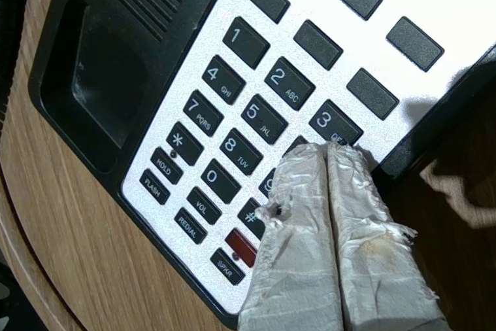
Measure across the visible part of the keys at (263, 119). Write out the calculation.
Real size ≈ 1.5 cm
Edges: (248, 104), (280, 135)
Size in the image = √((280 - 248)² + (135 - 104)²) = 45 px
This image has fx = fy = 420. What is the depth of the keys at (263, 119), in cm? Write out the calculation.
Depth = focal length · real size / size in the image = 420 · 1.5 / 45 = 14.0 cm
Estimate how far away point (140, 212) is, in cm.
18.3
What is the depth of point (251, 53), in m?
0.137
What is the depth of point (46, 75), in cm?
19.1
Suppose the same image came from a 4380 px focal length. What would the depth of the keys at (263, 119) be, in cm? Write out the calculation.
Depth = focal length · real size / size in the image = 4380 · 1.5 / 45 = 146.0 cm
